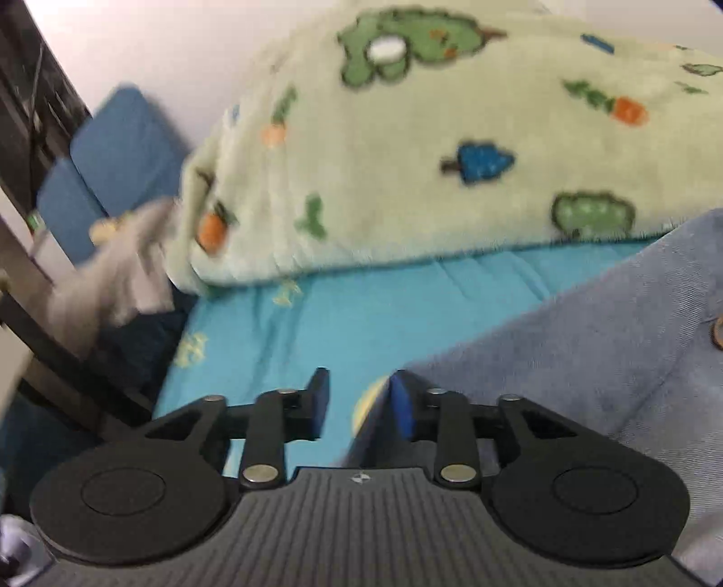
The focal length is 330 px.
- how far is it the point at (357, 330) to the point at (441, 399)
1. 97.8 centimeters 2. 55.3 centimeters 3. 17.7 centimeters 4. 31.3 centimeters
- 3
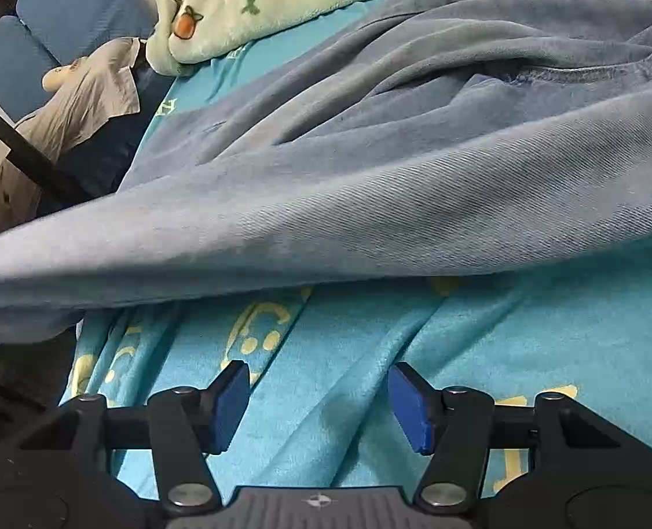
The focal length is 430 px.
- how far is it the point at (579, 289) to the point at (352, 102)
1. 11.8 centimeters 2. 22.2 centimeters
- 2
